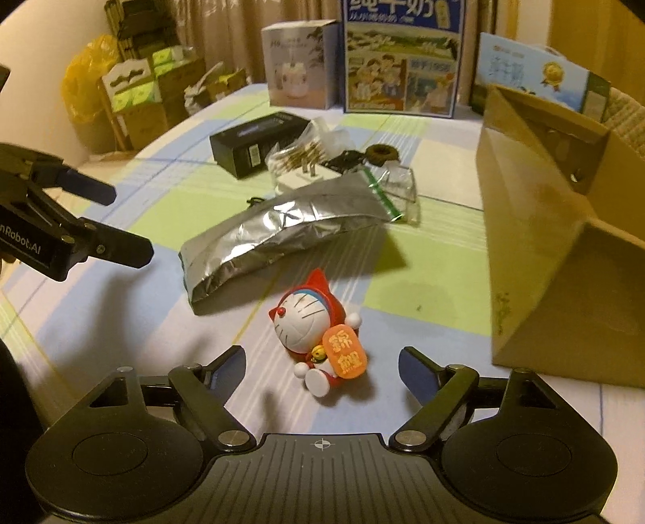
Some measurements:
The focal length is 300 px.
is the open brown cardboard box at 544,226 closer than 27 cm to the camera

yes

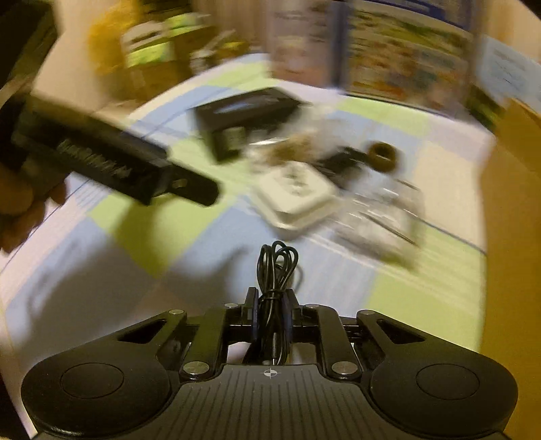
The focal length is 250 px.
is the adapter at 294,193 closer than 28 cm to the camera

yes

